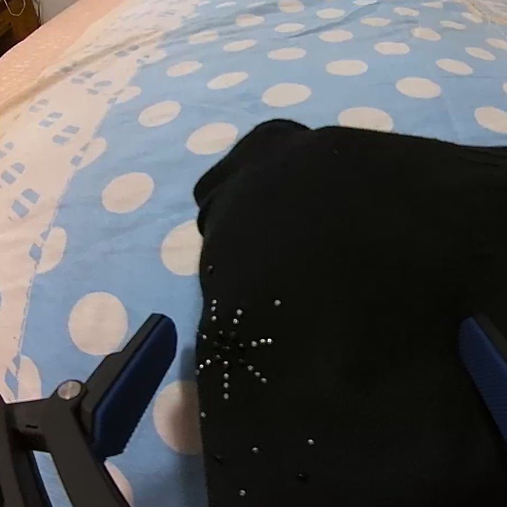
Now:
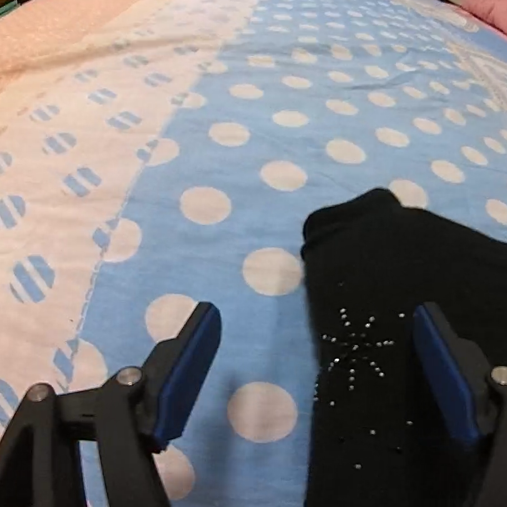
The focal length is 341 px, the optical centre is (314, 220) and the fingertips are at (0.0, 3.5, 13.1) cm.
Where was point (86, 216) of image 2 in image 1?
[25, 234]
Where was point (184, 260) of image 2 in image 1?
[105, 255]
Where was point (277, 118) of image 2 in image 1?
[213, 84]
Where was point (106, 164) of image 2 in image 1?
[45, 179]
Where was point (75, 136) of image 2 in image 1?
[24, 163]
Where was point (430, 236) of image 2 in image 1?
[354, 164]
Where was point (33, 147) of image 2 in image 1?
out of view
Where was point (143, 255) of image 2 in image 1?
[68, 259]
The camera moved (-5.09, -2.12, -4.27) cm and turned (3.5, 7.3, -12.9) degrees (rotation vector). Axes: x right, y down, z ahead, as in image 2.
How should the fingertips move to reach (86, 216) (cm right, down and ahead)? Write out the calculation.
In image 1: (25, 234)
Lens distortion: too large to triangulate
Estimated depth ≈ 16.7 cm
Right of the camera ≈ -13.3 cm
Down from the camera ≈ -0.3 cm
From the fingertips = (right, down, depth) − fingertips = (-13.3, -0.3, 16.7) − (0.0, 3.5, 13.1) = (-13.3, -3.8, 3.6) cm
Between the fingers? no
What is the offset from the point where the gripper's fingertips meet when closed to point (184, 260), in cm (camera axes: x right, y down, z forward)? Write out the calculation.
In image 1: (105, 255)
Lens distortion: too large to triangulate
Estimated depth ≈ 16.8 cm
Right of the camera ≈ -6.8 cm
Down from the camera ≈ 2.1 cm
From the fingertips = (right, down, depth) − fingertips = (-6.8, 2.1, 16.8) − (0.0, 3.5, 13.1) = (-6.8, -1.4, 3.7) cm
Between the fingers? no
